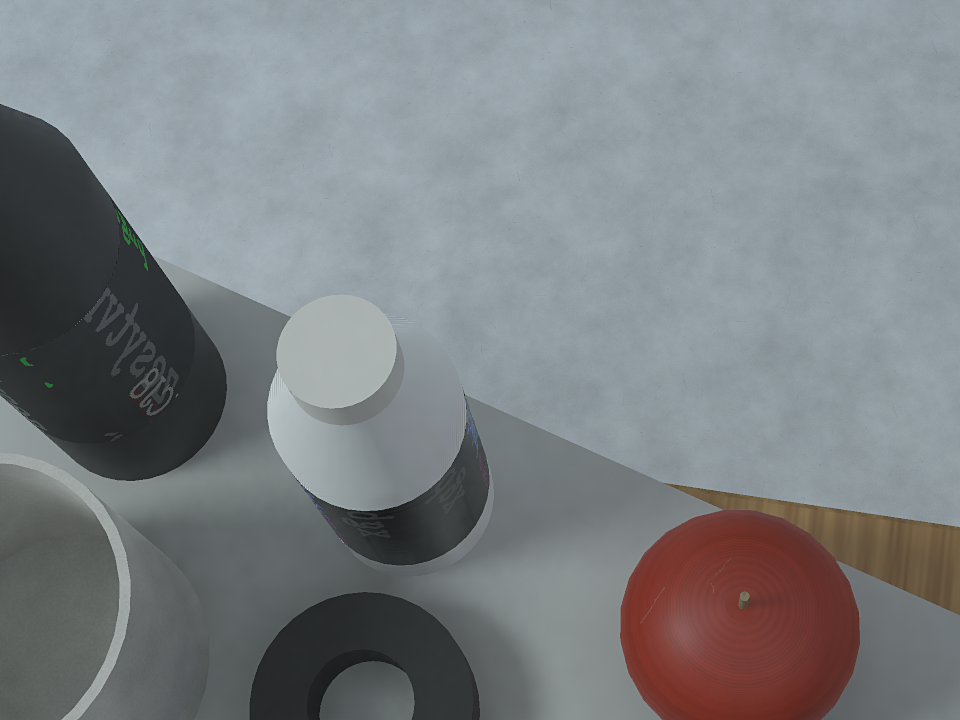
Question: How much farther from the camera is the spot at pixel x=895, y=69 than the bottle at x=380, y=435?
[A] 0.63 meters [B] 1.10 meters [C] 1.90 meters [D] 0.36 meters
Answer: [B]

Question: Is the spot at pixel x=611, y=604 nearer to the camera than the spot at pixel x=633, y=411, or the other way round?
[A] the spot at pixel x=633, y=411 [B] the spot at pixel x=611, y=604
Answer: [B]

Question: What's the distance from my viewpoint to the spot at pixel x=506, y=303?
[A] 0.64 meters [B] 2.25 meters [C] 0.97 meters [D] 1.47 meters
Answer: [D]

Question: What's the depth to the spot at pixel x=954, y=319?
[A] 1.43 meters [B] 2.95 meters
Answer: [A]

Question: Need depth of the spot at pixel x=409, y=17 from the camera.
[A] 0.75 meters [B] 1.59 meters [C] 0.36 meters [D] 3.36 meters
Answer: [B]

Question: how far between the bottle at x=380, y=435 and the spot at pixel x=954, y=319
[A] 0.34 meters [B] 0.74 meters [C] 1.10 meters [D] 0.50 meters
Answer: [C]

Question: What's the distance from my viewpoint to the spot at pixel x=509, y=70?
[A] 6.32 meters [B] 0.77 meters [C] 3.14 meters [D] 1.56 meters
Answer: [D]

